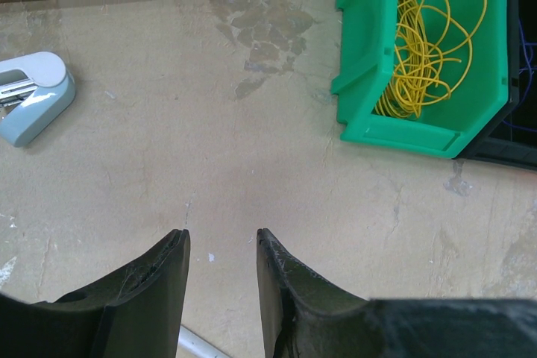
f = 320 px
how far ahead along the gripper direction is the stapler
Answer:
4.8 inches
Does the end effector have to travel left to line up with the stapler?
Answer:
yes
